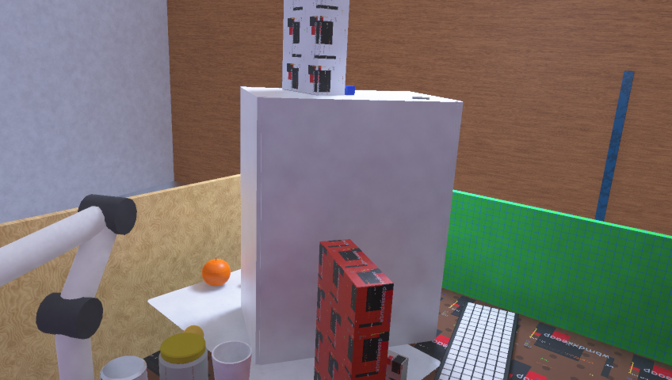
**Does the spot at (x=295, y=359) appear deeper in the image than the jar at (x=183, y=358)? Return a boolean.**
true

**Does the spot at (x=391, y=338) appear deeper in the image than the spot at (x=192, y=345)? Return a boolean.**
true

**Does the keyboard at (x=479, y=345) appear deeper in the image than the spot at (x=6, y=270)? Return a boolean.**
true

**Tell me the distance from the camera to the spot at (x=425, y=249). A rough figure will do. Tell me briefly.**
About 40 in from the camera.

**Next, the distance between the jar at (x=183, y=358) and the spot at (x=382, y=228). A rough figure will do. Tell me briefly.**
Somewhere around 17 in.

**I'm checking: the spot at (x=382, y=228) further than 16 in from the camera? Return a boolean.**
true

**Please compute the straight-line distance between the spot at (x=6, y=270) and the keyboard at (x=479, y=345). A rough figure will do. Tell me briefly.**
~34 in

